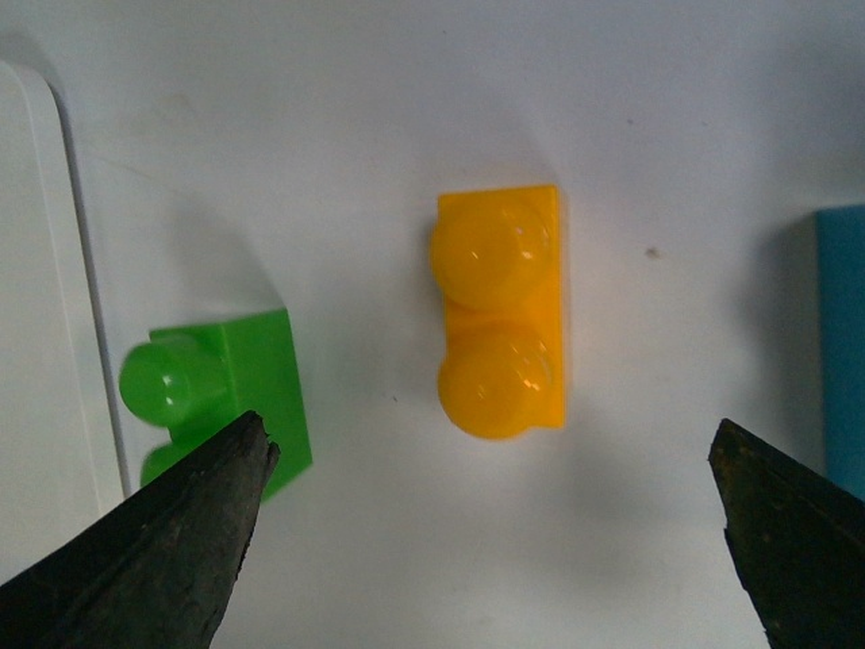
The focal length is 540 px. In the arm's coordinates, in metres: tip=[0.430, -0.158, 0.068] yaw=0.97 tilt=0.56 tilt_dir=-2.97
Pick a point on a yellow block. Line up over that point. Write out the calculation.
Yellow block: pixel (496, 239)
Where the gripper would land: (528, 391)
Error right in the picture ≈ -0.008 m
Error up in the picture ≈ 0.037 m
Picture right, in the arm's axes = (cos(yaw), sin(yaw)) = (cos(0.97), sin(0.97)) = (0.565, 0.825)
Picture up, in the arm's axes = (-sin(yaw), cos(yaw)) = (-0.825, 0.565)
Move = error right * picture right + error up * picture up = -0.008 * (0.565, 0.825) + 0.037 * (-0.825, 0.565) = (-0.035, 0.014) m
New position = tip + move = (0.430, -0.158) + (-0.035, 0.014) = (0.395, -0.144) m
Distance to move = sqrt((-0.035)^2 + 0.014^2) = 0.038 m
Lined up already (within 0.02 m)? 0.038 >= 0.02, so no
